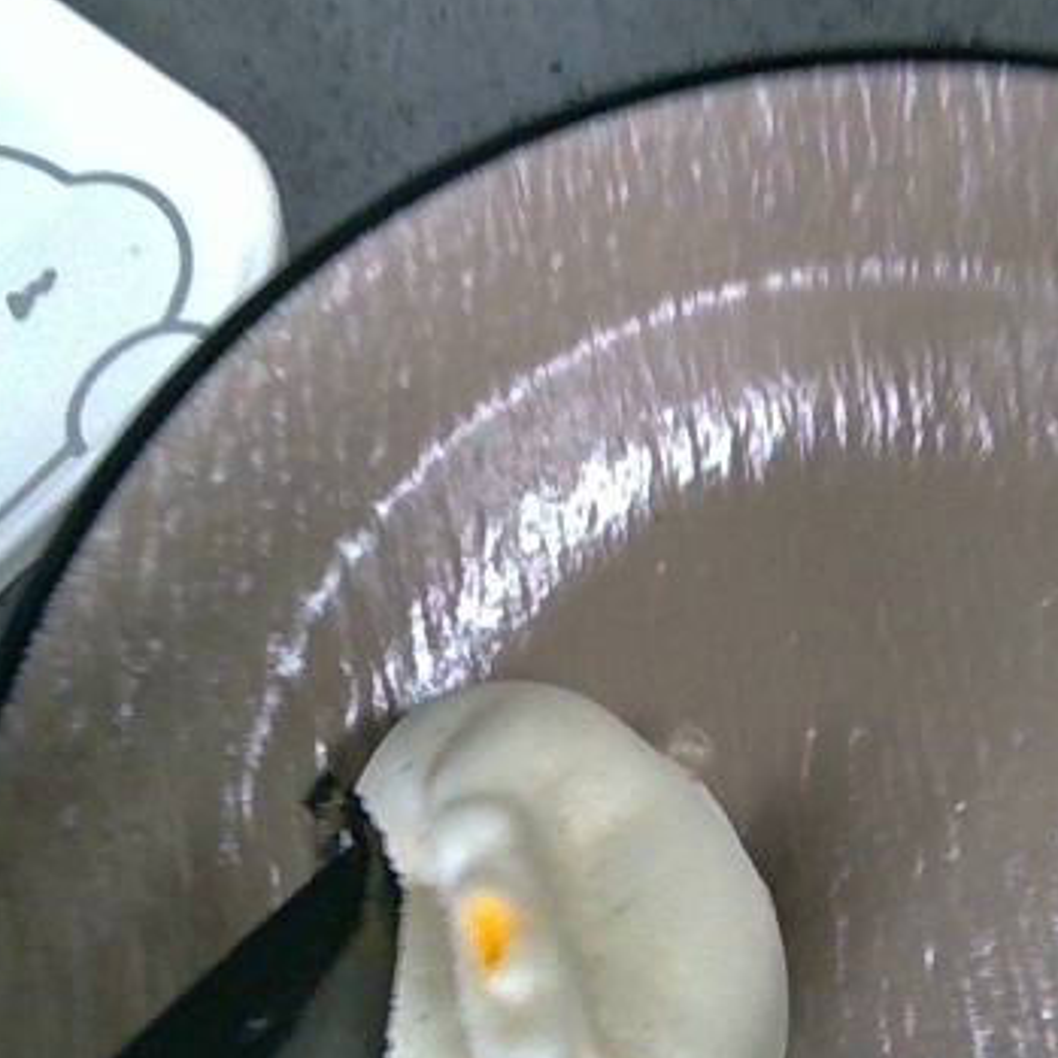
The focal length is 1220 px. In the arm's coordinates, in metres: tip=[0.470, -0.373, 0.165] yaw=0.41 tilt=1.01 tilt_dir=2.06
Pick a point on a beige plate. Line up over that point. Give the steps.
Beige plate: pixel (1056, 456)
Spot straight below the gripper: (763, 948)
Offset right in the image ≈ 0.040 m
Offset up in the image ≈ 0.068 m
Image right, in the arm's axes = (cos(yaw), sin(yaw)) = (cos(0.41), sin(0.41)) = (0.917, 0.399)
Image up, in the arm's axes = (-sin(yaw), cos(yaw)) = (-0.399, 0.917)
Move = offset right * image right + offset up * image up = 0.040 * (0.917, 0.399) + 0.068 * (-0.399, 0.917) = (0.010, 0.078) m
Goal = tip + move = (0.470, -0.373) + (0.010, 0.078) = (0.480, -0.295) m
Length of the move = sqrt(0.010^2 + 0.078^2) = 0.079 m
Lined up to begin with (within 0.02 m)? 0.079 >= 0.02, so no
